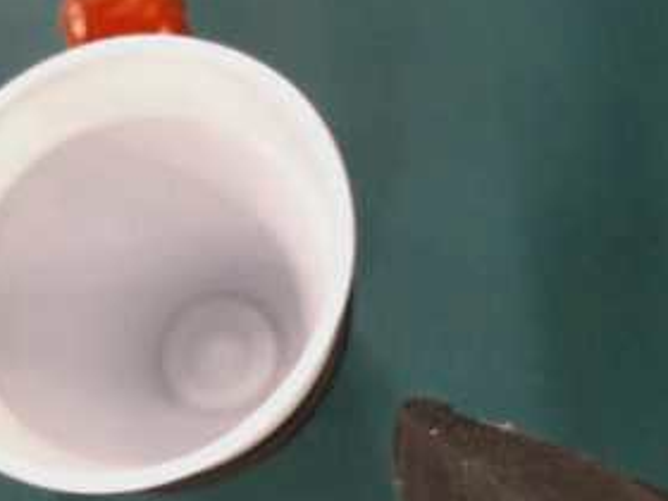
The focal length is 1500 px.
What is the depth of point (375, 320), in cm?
32.8
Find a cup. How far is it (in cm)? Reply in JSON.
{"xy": [127, 263], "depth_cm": 29.9}
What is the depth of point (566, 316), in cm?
32.7
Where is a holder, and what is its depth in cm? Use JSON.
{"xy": [122, 8], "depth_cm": 26.8}
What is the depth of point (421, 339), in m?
0.327
